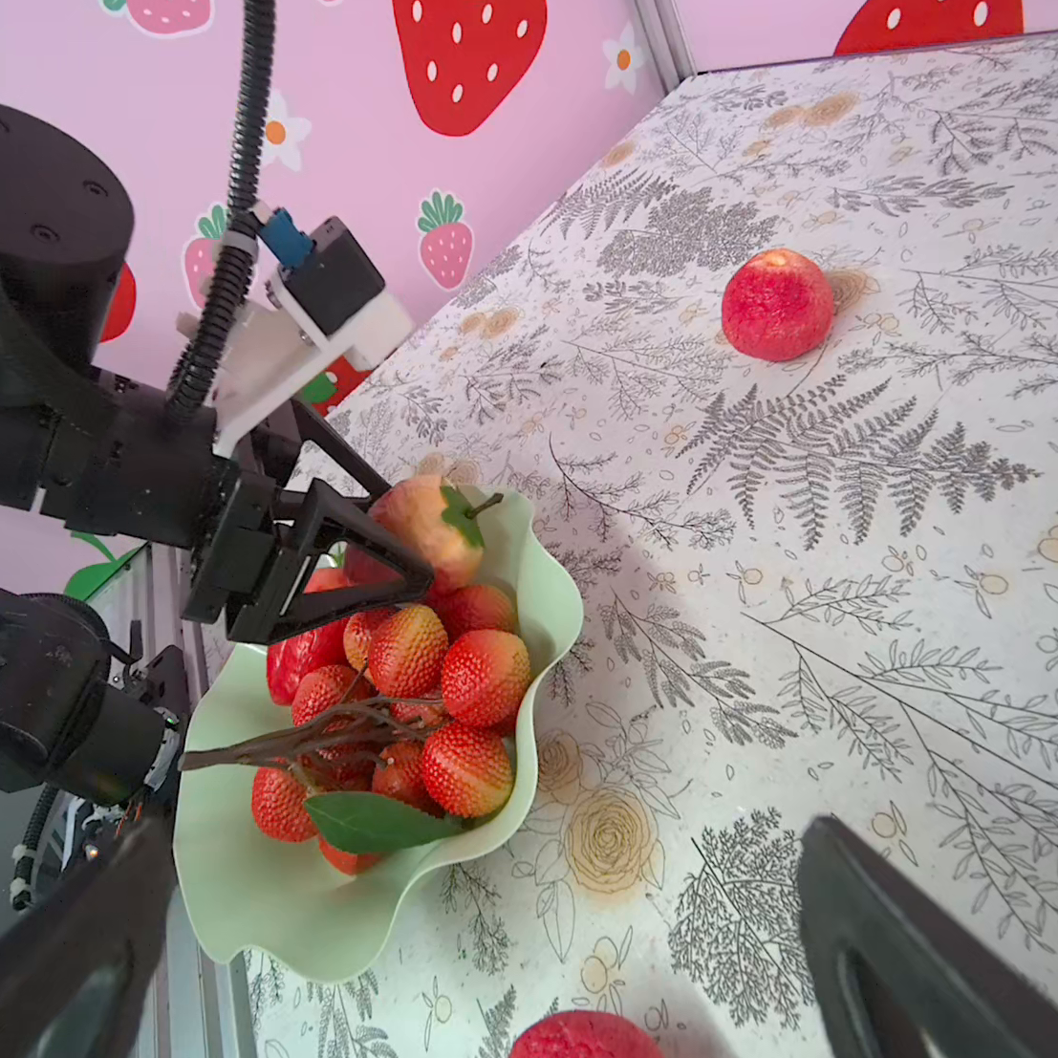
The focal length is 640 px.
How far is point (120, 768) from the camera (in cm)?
40.9
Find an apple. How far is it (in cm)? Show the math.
Pixel: (778, 294)
Edges: (723, 305), (833, 305)
Span in the image = 833 - 723 = 110 px
Physical span ~ 5.7 cm
Distance = focal length * physical span / span in the image = 640 * 5.7 / 110 = 33.2 cm
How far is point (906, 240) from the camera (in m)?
0.380
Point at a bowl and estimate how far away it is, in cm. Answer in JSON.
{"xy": [262, 892], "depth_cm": 27.7}
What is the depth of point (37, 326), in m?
0.174
